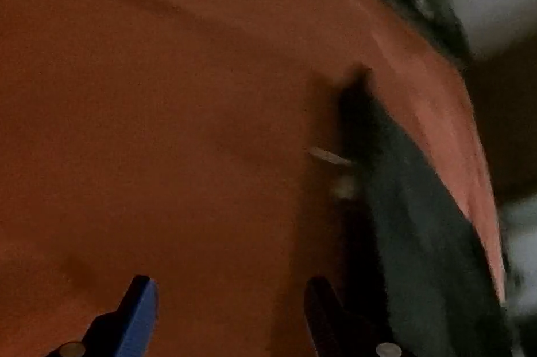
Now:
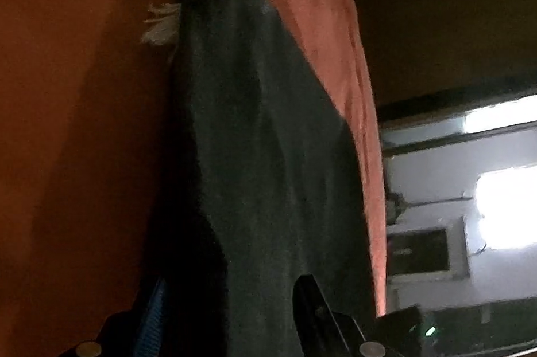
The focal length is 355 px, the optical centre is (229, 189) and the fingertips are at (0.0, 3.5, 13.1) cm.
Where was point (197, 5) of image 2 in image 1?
[365, 161]
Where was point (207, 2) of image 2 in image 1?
[370, 155]
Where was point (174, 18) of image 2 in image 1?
[352, 173]
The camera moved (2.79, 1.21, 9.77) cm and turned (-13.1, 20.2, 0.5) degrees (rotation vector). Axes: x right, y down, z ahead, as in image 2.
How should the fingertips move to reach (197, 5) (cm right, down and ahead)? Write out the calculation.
In image 1: (365, 161)
Lens distortion: too large to triangulate
Depth ≈ 20.8 cm
Right of the camera ≈ -2.1 cm
Down from the camera ≈ -12.0 cm
Offset = (right, down, depth) - fingertips = (-2.1, -12.0, 20.8) - (0.0, 3.5, 13.1) = (-2.1, -15.5, 7.7) cm
Between the fingers? no
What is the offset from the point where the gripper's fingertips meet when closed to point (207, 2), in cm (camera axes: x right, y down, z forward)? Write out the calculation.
In image 1: (370, 155)
Lens distortion: too large to triangulate
Depth ≈ 21.3 cm
Right of the camera ≈ -1.5 cm
Down from the camera ≈ -12.5 cm
Offset = (right, down, depth) - fingertips = (-1.5, -12.5, 21.3) - (0.0, 3.5, 13.1) = (-1.5, -16.0, 8.2) cm
Between the fingers? no
